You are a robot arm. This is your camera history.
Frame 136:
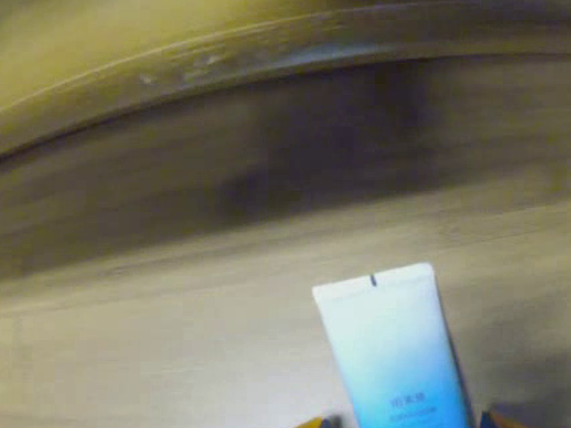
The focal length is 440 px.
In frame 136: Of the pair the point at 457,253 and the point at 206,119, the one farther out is the point at 206,119.
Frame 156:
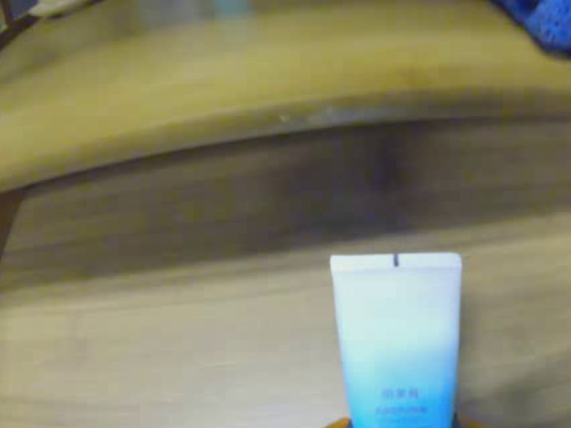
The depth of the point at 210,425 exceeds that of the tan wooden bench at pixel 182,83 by 3.4 cm.
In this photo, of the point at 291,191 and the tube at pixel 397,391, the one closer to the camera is the tube at pixel 397,391.
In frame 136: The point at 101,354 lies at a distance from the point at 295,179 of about 14.0 cm.
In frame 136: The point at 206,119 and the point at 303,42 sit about 18.0 cm from each other.
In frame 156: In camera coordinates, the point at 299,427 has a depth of 18.5 cm.
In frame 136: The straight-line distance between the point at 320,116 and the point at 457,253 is 11.5 cm.
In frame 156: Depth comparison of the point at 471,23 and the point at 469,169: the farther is the point at 469,169.
